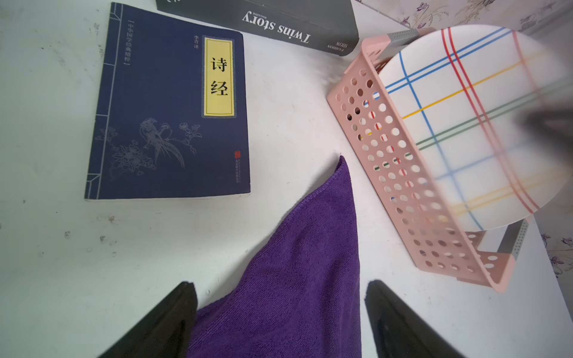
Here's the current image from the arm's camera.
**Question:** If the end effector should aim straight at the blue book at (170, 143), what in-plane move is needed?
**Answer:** 105 mm left, then 29 mm up

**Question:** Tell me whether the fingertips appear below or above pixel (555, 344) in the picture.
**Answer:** above

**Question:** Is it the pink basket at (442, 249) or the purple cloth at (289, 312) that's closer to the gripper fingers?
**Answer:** the purple cloth

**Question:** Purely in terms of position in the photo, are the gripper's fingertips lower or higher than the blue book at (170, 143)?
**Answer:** lower

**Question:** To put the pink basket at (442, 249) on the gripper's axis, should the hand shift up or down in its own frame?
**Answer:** down

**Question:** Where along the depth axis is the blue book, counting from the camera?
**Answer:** 187 mm

